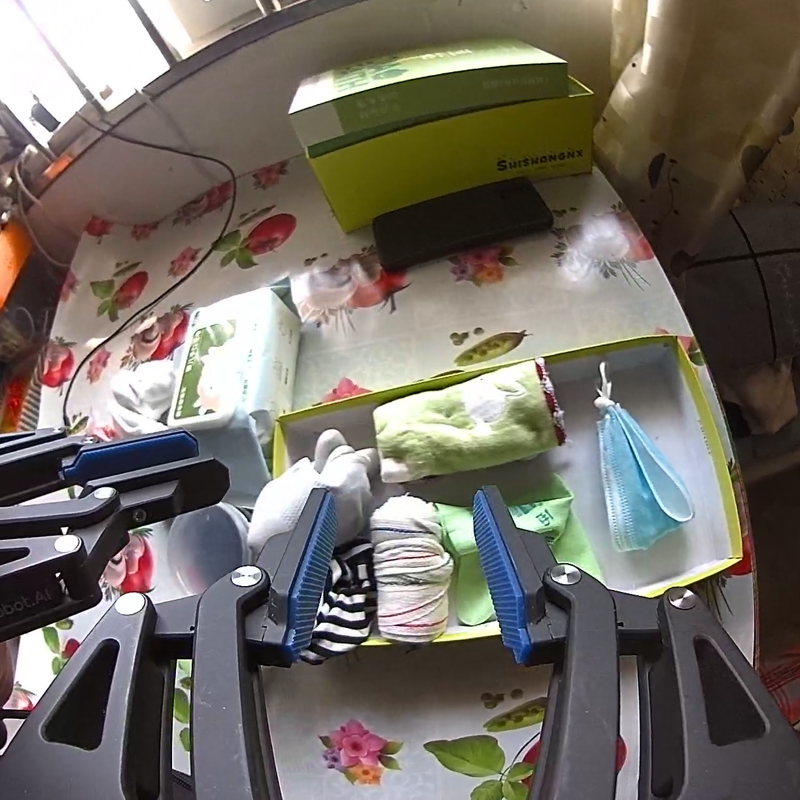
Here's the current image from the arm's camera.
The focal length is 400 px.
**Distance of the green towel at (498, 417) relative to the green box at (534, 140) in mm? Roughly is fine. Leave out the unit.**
279

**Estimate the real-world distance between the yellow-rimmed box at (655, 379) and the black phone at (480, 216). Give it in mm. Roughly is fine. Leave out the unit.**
208

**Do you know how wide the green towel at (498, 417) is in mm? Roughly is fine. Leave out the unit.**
53

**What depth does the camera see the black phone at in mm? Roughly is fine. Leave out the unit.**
338

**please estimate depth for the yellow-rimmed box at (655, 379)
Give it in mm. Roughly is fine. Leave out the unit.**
243

